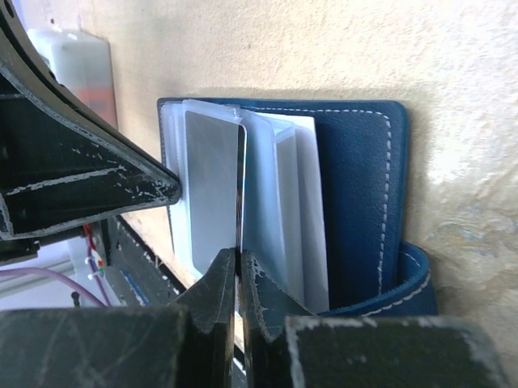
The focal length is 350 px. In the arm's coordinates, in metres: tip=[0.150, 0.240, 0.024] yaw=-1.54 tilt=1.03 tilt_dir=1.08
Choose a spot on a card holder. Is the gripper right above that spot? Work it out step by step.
Card holder: at (380, 275)
Going straight down, the gripper lands at: (273, 248)
Error right in the picture ≈ 0.056 m
Error up in the picture ≈ 0.017 m (as if seen from straight overhead; perspective puts the point's pixel below the landing spot)
Picture right, in the arm's axes = (cos(yaw), sin(yaw)) = (cos(-1.54), sin(-1.54)) = (0.031, -1.000)
Picture up, in the arm's axes = (-sin(yaw), cos(yaw)) = (1.000, 0.031)
Move = error right · picture right + error up · picture up = 0.056 · (0.031, -1.000) + 0.017 · (1.000, 0.031) = (0.019, -0.055) m
Target = tip + move = (0.150, 0.240) + (0.019, -0.055) = (0.169, 0.185) m
Length of the move = √(0.019² + (-0.055)²) = 0.058 m
Lined up (within 0.02 m)? 0.058 ≥ 0.02, so no
